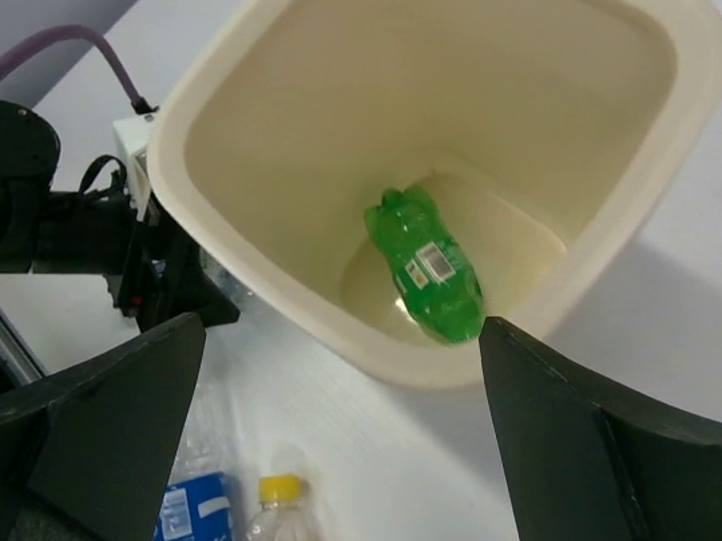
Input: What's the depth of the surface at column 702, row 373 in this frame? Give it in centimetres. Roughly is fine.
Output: 40 centimetres
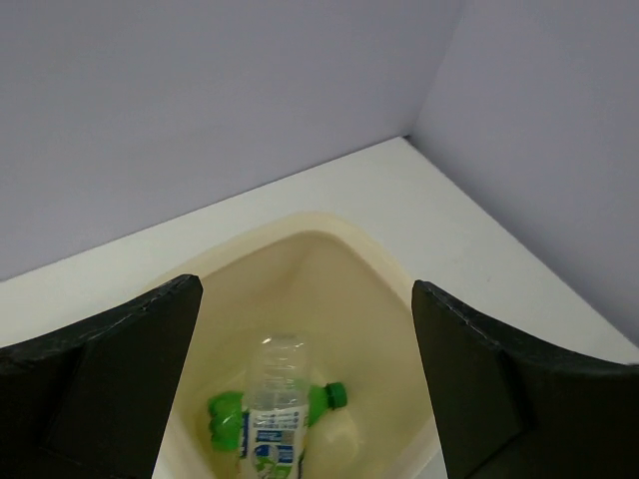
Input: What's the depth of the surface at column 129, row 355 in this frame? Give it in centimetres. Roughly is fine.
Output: 10 centimetres
